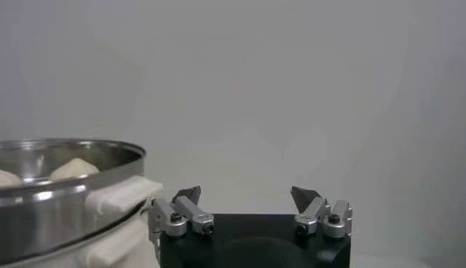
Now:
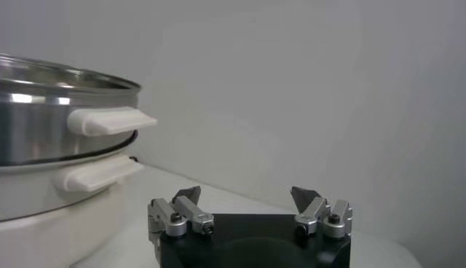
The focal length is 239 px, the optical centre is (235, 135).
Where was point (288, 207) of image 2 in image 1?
hidden
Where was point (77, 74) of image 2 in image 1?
[88, 145]
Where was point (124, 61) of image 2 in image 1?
[129, 119]
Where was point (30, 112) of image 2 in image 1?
[53, 207]
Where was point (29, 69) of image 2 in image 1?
[47, 148]
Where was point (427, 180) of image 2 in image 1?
[436, 194]
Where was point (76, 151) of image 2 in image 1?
[94, 228]
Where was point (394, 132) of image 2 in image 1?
[392, 150]
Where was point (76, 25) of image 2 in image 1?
[83, 94]
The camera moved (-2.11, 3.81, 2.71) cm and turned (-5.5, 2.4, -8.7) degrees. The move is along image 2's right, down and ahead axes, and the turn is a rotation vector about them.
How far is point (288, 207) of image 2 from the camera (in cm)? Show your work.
Same point in image 1: hidden, so can't triangulate
Estimated depth ≈ 55.8 cm
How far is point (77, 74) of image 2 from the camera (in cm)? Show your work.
Same point in image 1: (88, 145)
Lens distortion: small
Without the rotation = (88, 145) rotated by (5.5, -2.4, 8.7) degrees = (75, 98)
Disparity in y = 98 − 74 = 24 px
Pixels from centre = 98 − 135 = -37 px
Depth = (focal length × move down − pixels from centre × move ahead) ÷ disparity = (239 × 3.81 − (-37) × 2.71) ÷ 24 = (910.59 − (-100.27)) ÷ 24 = 1010.86 ÷ 24 = 42.1 cm
